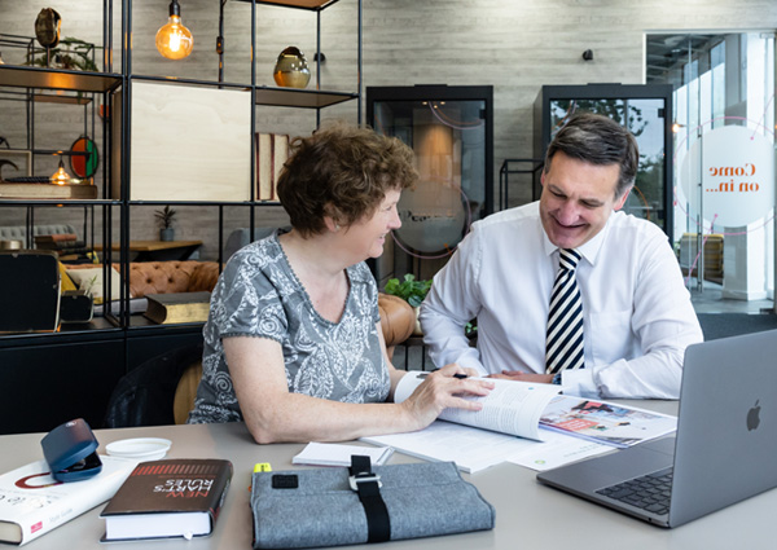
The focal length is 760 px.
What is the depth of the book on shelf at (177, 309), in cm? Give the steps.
Opposite edges: (146, 308), (210, 307)
Physical size ≈ 27.7 cm
Apparent size = sqrt((210 - 146)^2 + (308 - 307)^2) = 64 px
Depth = focal length * physical size / apparent size = 760 * 27.7 / 64 = 328.9 cm
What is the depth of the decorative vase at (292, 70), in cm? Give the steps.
Opposite edges: (292, 46), (292, 88)
Physical size ≈ 20.2 cm
Apparent size = 88 - 46 = 42 px
Depth = focal length * physical size / apparent size = 760 * 20.2 / 42 = 365.5 cm
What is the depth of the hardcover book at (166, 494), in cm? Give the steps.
Opposite edges: (107, 502), (224, 499)
Physical size ≈ 15.2 cm
Apparent size = sqrt((224 - 107)^2 + (502 - 499)^2) = 117 px
Depth = focal length * physical size / apparent size = 760 * 15.2 / 117 = 98.7 cm
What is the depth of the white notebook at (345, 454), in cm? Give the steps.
Opposite edges: (298, 453), (390, 457)
Physical size ≈ 16.1 cm
Apparent size = sqrt((390 - 298)^2 + (457 - 453)^2) = 92 px
Depth = focal length * physical size / apparent size = 760 * 16.1 / 92 = 133.0 cm
